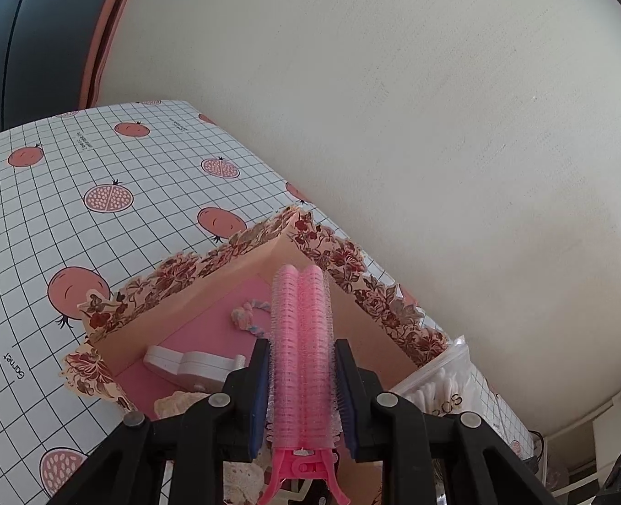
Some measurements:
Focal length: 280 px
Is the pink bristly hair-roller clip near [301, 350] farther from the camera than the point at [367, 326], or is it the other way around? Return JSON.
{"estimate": "point at [367, 326]"}

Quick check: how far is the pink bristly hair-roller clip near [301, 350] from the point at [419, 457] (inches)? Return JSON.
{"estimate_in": 2.5}

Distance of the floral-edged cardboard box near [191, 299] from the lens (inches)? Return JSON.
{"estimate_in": 8.8}

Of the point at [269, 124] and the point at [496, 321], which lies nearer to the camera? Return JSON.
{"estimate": "point at [496, 321]"}

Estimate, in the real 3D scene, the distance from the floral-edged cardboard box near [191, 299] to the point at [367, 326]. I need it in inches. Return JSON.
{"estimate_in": 7.2}

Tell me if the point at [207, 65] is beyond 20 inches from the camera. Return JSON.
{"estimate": true}

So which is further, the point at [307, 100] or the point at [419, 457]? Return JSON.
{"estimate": "point at [307, 100]"}

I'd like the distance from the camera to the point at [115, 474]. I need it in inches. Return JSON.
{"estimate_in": 1.6}

